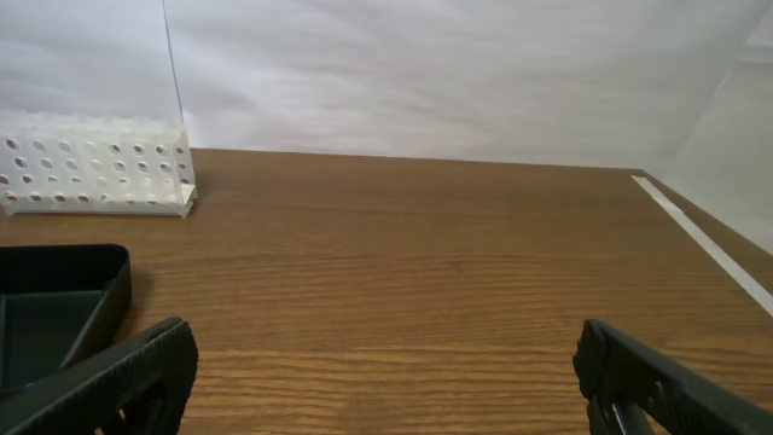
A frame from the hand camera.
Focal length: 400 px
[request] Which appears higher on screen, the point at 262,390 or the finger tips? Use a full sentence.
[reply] In the image, the finger tips appear higher than the point at 262,390.
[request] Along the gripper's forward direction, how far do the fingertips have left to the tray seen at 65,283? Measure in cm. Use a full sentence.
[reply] Projected onto the approach axis, the distance from the fingertips to the tray seen at 65,283 comes to 18 cm.
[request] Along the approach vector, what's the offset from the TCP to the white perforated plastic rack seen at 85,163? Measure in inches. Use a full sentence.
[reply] Along where the gripper points, the separation between its tips and the white perforated plastic rack seen at 85,163 is 12 in.
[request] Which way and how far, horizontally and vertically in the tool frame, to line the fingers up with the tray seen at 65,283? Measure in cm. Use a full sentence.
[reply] The alignment correction needed for the tray seen at 65,283 in the gripper's own frame is 26 cm to the left and 12 cm down.
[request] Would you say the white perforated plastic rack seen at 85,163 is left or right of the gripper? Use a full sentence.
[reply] To grasp the white perforated plastic rack seen at 85,163, the jaws have to slide left.
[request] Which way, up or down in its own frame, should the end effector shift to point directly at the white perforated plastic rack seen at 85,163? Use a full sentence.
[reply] In the gripper's own frame, the vertical direction toward the white perforated plastic rack seen at 85,163 is down.
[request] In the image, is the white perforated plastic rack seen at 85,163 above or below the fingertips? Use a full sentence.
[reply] The white perforated plastic rack seen at 85,163 appears above the fingertips in the image.
